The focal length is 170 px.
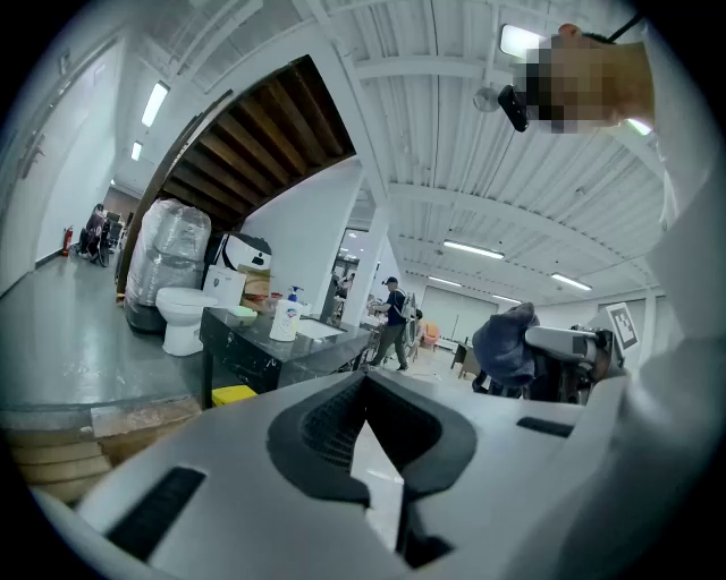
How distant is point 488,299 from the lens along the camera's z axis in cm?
423.5

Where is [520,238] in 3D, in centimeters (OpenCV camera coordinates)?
(282.9, -91.9, 237.9)

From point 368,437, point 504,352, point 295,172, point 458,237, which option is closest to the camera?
point 504,352

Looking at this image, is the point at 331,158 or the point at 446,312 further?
the point at 446,312

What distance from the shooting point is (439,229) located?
126.91 inches

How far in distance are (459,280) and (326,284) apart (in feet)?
12.61

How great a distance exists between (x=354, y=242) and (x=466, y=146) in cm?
695.7

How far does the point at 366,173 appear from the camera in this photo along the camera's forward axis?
6.528 ft

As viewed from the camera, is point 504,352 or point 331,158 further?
point 331,158

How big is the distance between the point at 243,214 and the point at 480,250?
13.159 ft

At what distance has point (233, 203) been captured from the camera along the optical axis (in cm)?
192.9

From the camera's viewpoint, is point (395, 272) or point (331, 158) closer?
point (331, 158)

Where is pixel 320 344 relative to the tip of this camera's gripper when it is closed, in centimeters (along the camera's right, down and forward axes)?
(-17.9, 17.2, 55.3)

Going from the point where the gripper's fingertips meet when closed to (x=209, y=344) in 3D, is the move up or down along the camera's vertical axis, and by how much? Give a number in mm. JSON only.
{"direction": "down", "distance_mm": 170}

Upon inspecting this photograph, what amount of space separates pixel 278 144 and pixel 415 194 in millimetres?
1876

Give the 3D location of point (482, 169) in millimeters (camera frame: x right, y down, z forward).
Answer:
(1412, -1420, 1530)

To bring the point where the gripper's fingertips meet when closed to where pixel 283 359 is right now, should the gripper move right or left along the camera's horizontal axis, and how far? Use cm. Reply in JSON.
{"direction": "left", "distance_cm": 22.5}

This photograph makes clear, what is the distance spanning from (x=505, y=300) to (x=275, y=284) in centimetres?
559.2

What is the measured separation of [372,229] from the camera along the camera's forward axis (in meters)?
2.66

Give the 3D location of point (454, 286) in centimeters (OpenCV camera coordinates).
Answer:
(261.5, -9.4, 456.3)

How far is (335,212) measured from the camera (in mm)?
1884

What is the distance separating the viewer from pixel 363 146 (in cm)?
154.2

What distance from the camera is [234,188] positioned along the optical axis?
169.4 centimetres

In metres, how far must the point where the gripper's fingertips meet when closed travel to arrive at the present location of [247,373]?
0.54

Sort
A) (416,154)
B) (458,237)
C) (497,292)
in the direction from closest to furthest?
(416,154)
(458,237)
(497,292)

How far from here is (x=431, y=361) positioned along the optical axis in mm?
4182

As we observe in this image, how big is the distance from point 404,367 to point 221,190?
4.22 metres
